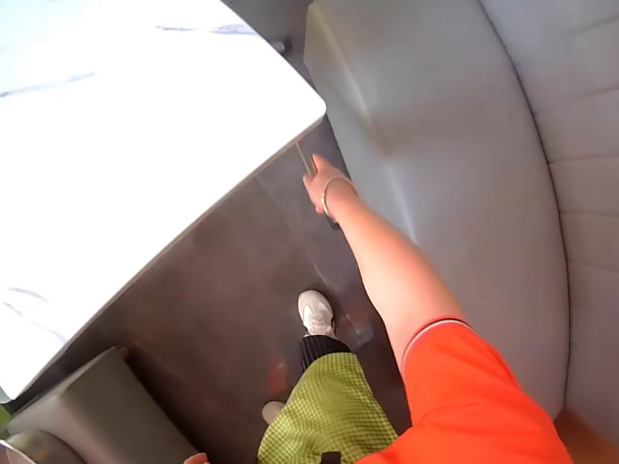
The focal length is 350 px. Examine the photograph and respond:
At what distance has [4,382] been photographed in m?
0.33

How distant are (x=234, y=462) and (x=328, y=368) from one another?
0.98m

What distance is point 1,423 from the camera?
0.70 m

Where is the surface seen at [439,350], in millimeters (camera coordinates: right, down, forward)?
(107, 91, 257)

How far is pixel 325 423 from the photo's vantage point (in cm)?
55.0

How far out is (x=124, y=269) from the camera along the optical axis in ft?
1.12

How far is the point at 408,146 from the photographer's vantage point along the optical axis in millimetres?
616

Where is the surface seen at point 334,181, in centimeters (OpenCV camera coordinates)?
(3.6, -7.1, 48.8)

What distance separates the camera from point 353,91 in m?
0.63

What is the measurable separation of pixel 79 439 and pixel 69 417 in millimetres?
66

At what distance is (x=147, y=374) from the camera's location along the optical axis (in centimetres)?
105.6

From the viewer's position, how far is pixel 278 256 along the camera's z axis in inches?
41.75

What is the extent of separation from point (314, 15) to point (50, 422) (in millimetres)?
1144

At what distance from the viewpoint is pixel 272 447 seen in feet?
1.93

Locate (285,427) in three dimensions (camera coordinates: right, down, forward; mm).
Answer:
(-38, 377, 604)

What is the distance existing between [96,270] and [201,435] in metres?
1.14
